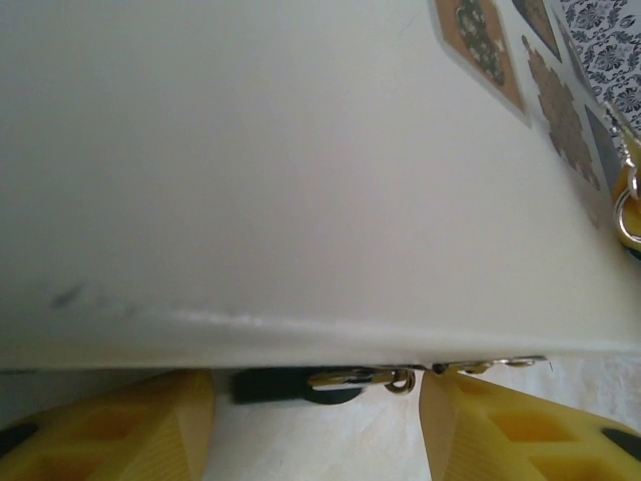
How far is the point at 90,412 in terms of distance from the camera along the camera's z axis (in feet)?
0.227

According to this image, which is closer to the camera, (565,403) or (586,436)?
(586,436)

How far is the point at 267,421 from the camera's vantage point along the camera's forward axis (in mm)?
116

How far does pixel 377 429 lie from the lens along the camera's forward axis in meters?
0.143

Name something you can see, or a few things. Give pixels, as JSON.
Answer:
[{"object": "cream box", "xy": [301, 180]}, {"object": "padlock", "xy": [301, 385]}]

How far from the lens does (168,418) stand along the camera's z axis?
0.067 m

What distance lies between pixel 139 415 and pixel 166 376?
0.049 feet

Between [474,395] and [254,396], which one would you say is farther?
[254,396]

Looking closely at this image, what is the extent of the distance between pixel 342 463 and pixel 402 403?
39 millimetres

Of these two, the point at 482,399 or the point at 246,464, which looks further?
the point at 246,464

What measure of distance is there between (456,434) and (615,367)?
375 millimetres

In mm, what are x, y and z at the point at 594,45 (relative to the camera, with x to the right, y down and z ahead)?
(363, -256, 504)

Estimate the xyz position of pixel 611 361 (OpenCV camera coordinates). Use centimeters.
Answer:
(26.5, 10.4, 34.7)

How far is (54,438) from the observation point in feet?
0.198

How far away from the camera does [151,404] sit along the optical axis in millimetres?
72

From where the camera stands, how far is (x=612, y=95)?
1.653 ft

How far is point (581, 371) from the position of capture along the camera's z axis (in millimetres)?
292
